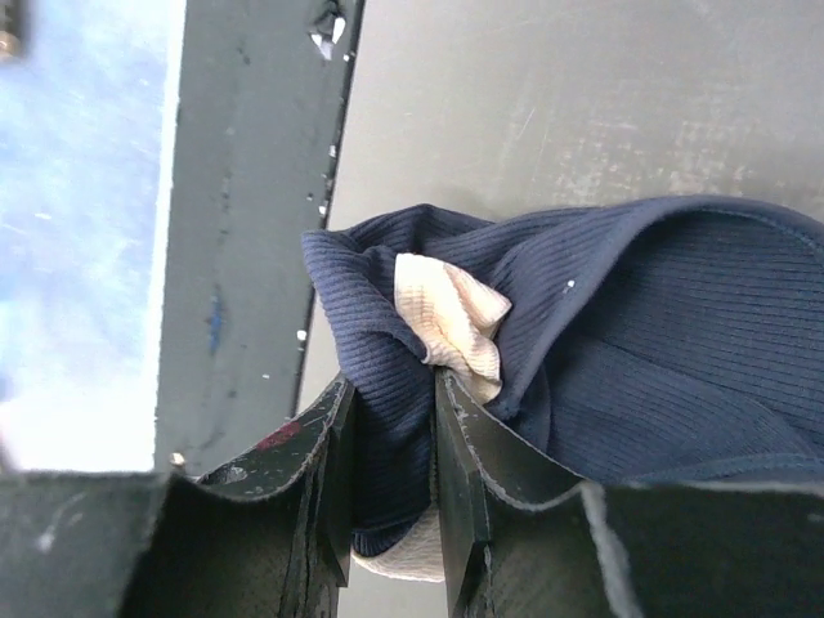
gripper lateral delta to the dark cloth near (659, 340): 6.2 cm to the right.
